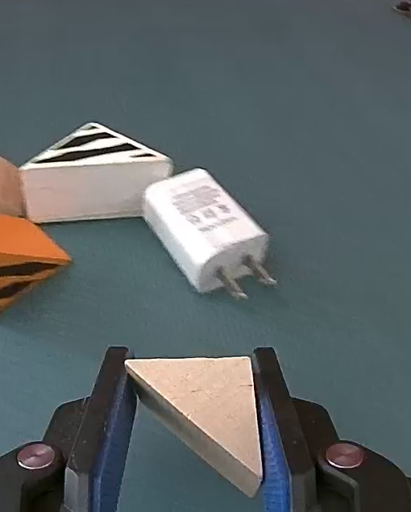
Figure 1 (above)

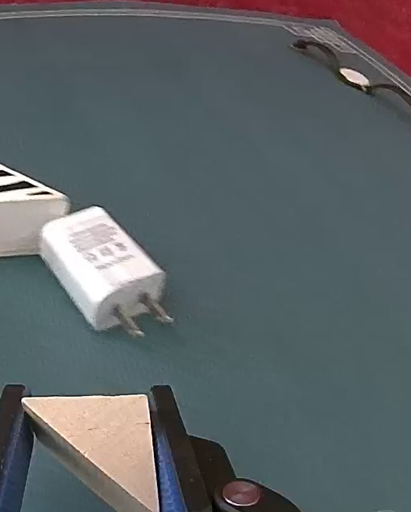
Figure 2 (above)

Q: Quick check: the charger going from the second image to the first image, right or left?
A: right
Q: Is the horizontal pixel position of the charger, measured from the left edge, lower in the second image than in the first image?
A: yes
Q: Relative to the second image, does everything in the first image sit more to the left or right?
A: right
